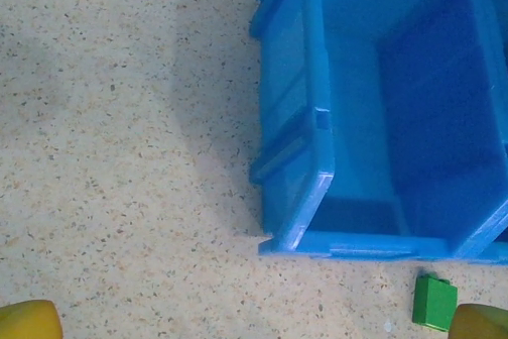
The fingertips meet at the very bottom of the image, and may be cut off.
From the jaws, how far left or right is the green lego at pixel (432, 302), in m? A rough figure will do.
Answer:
About 0.15 m right.
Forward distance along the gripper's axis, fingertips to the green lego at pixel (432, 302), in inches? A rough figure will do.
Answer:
The green lego at pixel (432, 302) is 7 in ahead.
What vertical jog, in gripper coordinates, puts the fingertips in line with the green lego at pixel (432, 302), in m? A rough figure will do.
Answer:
The gripper's vertical error to the green lego at pixel (432, 302), expressed in its own frame, is 0.17 m down.
